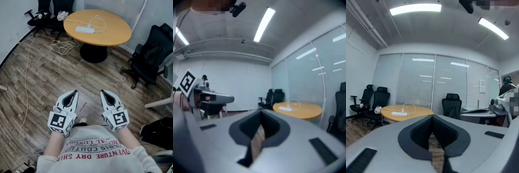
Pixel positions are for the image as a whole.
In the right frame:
- depth at the spot at (x=395, y=83): 1.59m.
- the power strip near (x=399, y=113) to the spot at (x=399, y=62) dist: 1.58m.
- the power strip near (x=399, y=113) depth from viewpoint: 0.73m.
- the spot at (x=399, y=62) distance from viewpoint: 1.66m.
- the spot at (x=404, y=73) camera range: 1.64m.
- camera proximity the spot at (x=475, y=89) vs the spot at (x=382, y=105): The spot at (x=382, y=105).
- the spot at (x=483, y=85) depth from viewpoint: 1.71m.
- the spot at (x=387, y=122) z distance from camera: 1.38m.
